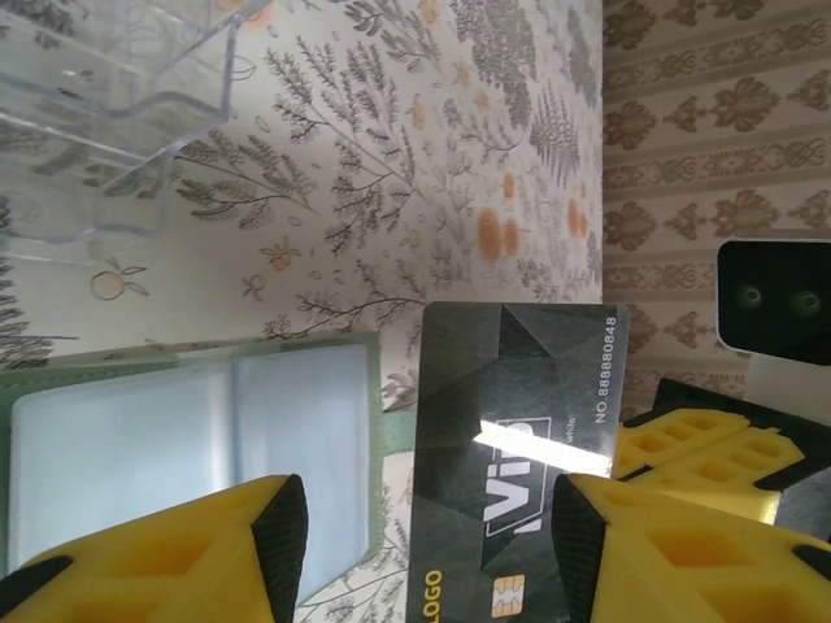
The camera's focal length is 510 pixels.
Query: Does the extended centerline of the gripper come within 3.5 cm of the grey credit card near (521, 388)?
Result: yes
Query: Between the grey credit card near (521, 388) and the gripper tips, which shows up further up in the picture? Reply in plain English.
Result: The grey credit card near (521, 388) is further up in the picture.
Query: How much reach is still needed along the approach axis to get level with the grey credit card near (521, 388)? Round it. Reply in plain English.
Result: 3 cm or so.
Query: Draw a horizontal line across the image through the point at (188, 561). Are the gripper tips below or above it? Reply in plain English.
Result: The gripper tips appear above the point at (188, 561) in the image.
